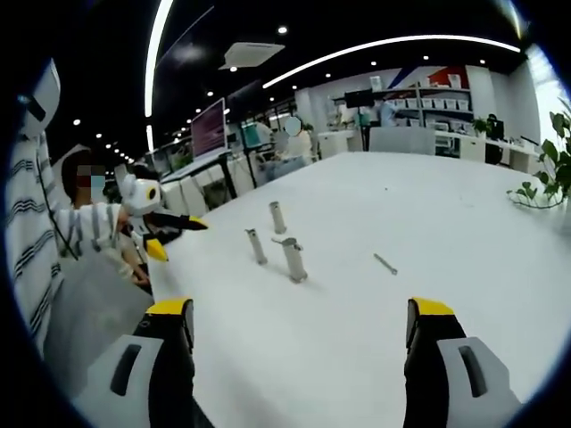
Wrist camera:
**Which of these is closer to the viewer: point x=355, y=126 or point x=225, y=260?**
Point x=225, y=260 is closest.

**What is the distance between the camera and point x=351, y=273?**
Point x=351, y=273 sits about 250 mm away.

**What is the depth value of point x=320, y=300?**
Close to 220 mm.

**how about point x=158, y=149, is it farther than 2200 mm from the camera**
Yes.

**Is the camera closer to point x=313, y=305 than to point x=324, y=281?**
Yes.

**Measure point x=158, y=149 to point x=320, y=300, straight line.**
It comes to 5593 mm.

